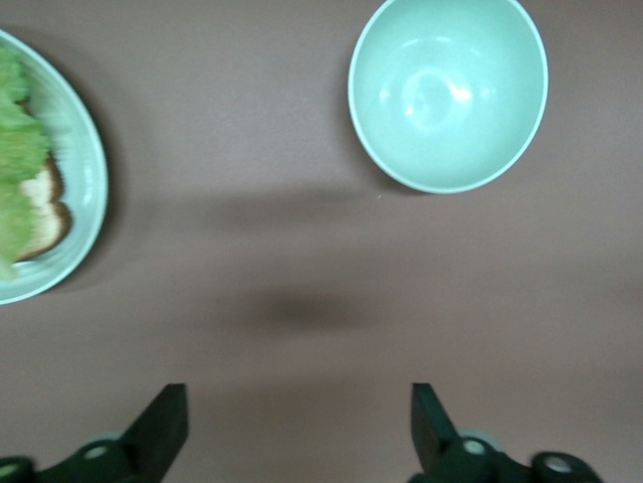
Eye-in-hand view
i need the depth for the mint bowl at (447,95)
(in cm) The camera is 29.3cm from the mint bowl at (447,95).
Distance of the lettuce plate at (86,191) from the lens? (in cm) Somewhere near 29.1cm.
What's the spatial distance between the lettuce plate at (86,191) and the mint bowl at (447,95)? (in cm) Around 28.1cm, point to point.
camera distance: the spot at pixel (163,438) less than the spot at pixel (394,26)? Yes.
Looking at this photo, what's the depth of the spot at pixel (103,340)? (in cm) 32.7cm.
